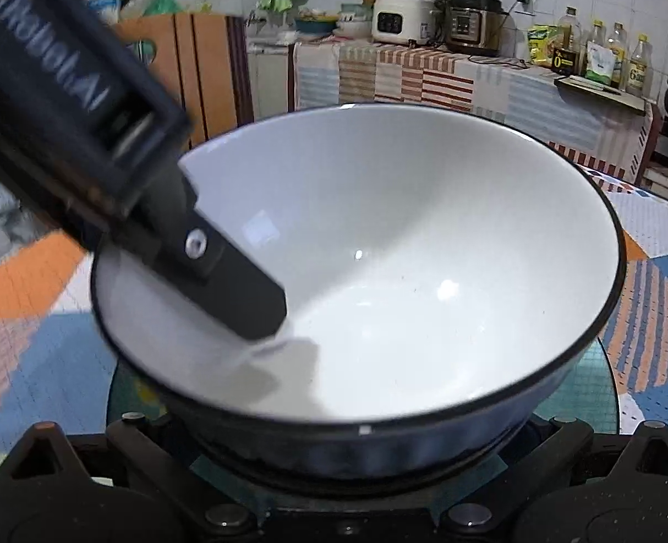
Operator: If I'm looking through this camera, how far away is pixel (401, 140)? Roughly is fine.
Robot: It's 13 centimetres away.
Operator: What's the z-distance of pixel (488, 109) from the camera? Roughly is fine.
Robot: Looks like 115 centimetres.
Operator: Need the closer of pixel (498, 142) and pixel (602, 129) to the camera.
Robot: Pixel (498, 142) is nearer.
